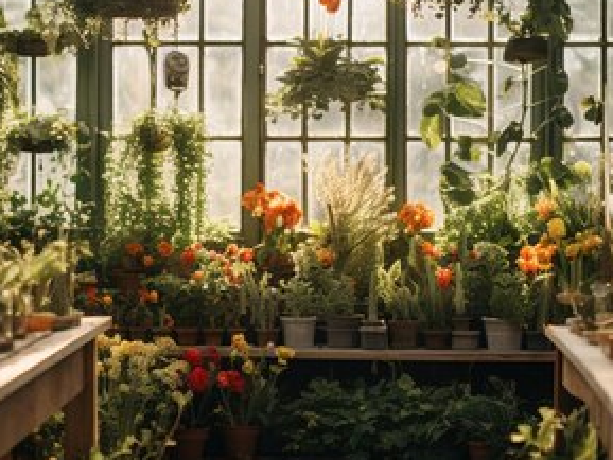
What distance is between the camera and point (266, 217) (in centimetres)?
785

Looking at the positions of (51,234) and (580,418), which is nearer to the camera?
(580,418)

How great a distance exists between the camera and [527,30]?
721cm

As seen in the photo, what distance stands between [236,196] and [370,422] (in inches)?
65.4

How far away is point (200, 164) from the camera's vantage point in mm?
8085

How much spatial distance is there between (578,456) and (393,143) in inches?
144

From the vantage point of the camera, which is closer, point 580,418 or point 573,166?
point 580,418

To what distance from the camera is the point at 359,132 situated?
27.5ft

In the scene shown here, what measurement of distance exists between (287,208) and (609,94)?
190 cm

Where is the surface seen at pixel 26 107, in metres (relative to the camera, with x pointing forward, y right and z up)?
(8.35, -1.48, 0.65)

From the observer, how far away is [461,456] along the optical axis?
731 centimetres

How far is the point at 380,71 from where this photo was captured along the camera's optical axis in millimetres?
8375

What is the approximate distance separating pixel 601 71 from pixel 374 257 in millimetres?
1665

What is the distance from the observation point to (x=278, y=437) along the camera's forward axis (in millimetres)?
7641

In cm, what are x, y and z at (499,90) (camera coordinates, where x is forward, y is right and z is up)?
(833, 102, 74)

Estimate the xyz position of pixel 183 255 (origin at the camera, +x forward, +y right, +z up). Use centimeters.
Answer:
(765, -60, -12)

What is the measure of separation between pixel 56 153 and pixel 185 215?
86 centimetres

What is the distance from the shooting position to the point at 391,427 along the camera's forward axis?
7437 millimetres

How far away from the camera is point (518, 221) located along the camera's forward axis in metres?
7.91

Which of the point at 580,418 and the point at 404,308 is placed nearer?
the point at 580,418

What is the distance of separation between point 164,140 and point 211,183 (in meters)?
0.60
